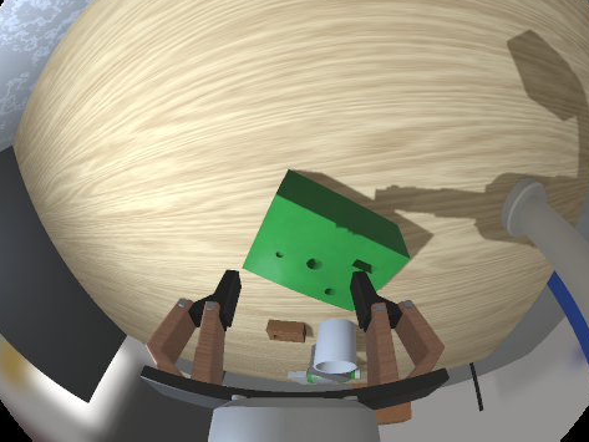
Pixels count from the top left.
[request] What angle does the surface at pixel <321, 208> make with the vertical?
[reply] 1 deg
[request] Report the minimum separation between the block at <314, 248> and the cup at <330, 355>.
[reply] 4.6 inches
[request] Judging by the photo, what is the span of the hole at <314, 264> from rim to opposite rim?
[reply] 0.6 inches
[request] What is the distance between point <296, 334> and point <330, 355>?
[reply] 3.3 inches
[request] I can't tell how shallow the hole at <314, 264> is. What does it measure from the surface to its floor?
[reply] 0.4 inches
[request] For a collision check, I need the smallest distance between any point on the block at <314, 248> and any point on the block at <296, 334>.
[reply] 6.2 inches
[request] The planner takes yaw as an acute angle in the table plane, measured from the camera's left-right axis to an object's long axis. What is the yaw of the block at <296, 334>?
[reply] 7 deg
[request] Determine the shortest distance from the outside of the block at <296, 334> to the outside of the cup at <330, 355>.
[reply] 1.0 inches
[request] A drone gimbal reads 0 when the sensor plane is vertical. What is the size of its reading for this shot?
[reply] 55 deg
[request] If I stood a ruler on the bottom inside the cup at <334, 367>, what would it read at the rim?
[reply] 3.2 inches
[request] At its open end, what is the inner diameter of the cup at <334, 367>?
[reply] 2.6 inches
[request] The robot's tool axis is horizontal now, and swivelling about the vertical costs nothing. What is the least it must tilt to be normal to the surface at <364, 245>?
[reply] 89 deg
